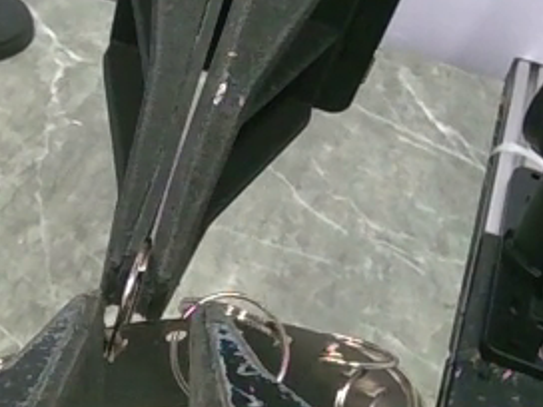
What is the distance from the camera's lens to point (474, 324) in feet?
1.701

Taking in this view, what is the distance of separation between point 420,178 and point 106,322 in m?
0.496

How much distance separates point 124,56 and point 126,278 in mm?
66

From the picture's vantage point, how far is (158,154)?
0.150 meters

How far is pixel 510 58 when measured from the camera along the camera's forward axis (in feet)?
2.634

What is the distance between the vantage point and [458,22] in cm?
79.7

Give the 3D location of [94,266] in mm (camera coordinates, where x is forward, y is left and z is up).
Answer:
(494, 103, -37)

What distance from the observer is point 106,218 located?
52.8 centimetres

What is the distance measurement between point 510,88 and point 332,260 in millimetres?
309

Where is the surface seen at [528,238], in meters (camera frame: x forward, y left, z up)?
(0.543, -0.154, -0.021)

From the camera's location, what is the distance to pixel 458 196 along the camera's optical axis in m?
0.624

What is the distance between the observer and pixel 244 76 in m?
0.153

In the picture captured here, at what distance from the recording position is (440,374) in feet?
1.591

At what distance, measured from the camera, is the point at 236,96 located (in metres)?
0.153

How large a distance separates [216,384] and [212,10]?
7.5 cm

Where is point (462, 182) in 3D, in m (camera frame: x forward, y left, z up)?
(0.637, -0.135, 0.015)
